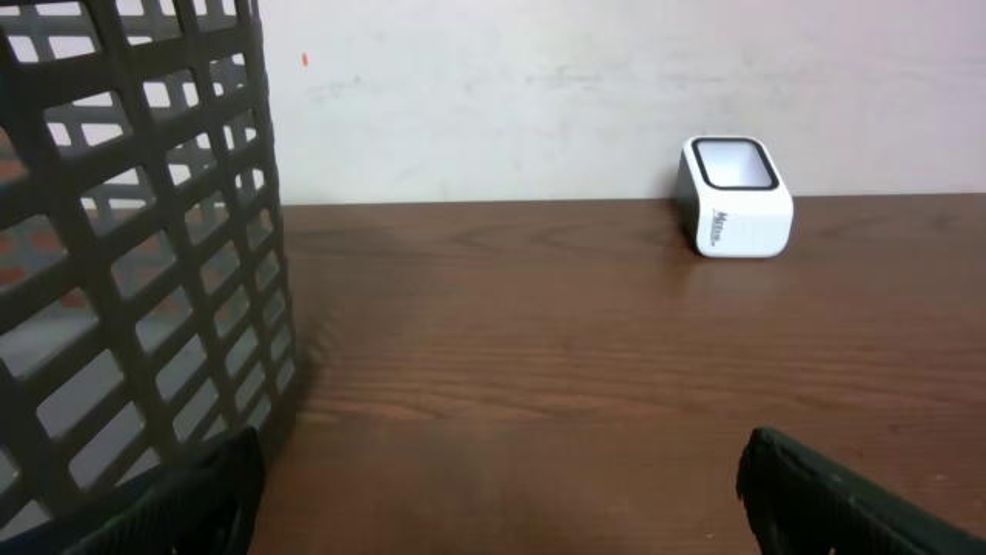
> Compute the lateral displacement of the grey slatted basket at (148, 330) from the center of the fingertips.
(a) right: 0.130 metres
(b) left: 0.130 metres
(b)
> What is the remaining forward travel for the fingers to reach the grey slatted basket?
(a) 0.657 metres
(b) 0.086 metres
(c) 0.169 metres
(d) 0.334 metres
(b)
